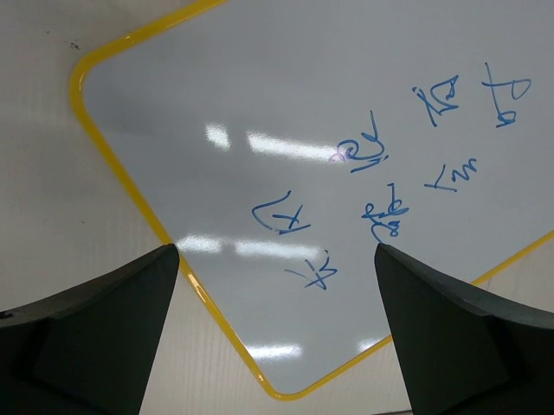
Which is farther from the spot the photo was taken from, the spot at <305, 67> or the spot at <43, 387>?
spot at <305, 67>
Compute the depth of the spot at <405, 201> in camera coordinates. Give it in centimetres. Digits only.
25.0
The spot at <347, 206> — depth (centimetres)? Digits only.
23.8
